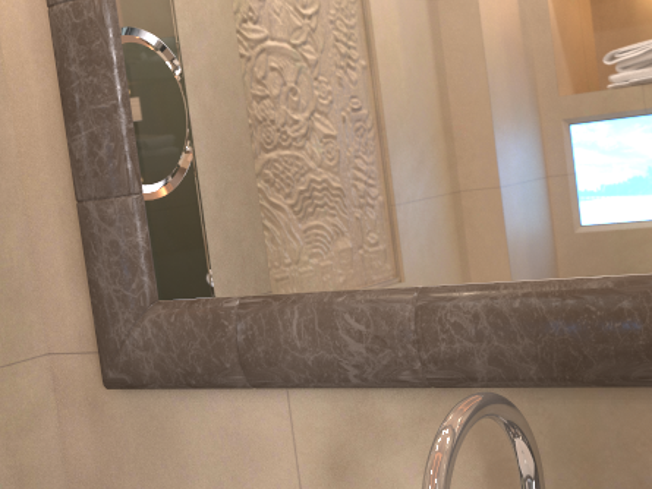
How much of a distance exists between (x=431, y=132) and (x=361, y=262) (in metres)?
0.15

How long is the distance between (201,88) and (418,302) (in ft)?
1.11

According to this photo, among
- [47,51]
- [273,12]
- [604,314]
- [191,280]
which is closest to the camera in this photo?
[604,314]

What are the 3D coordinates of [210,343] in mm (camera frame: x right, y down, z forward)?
(-123, 106, 1387)

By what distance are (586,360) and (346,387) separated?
27cm

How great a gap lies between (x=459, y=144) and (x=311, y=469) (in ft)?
1.32

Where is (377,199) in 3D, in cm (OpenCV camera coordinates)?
(5, -4, 127)

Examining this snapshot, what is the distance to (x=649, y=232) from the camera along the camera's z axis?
112 centimetres

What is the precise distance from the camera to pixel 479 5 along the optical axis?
1.18 m

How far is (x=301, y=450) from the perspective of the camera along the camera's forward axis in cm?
139

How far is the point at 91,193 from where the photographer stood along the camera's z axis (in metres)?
1.45

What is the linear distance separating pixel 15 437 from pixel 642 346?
78 cm

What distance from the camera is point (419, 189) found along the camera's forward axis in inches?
48.8

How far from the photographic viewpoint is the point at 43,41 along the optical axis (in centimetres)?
152

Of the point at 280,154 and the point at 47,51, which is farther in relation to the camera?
the point at 47,51

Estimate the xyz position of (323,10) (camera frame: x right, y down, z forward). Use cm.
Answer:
(0, -23, 128)

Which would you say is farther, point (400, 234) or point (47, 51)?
point (47, 51)

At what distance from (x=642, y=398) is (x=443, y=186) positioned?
27 cm

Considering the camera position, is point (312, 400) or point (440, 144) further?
point (312, 400)

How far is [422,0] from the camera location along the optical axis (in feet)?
3.98

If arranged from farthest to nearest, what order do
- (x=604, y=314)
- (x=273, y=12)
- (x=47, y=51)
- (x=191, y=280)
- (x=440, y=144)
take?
(x=47, y=51) → (x=191, y=280) → (x=273, y=12) → (x=440, y=144) → (x=604, y=314)

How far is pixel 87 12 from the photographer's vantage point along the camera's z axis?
1.43 m

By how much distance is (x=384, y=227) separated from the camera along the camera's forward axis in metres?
1.27
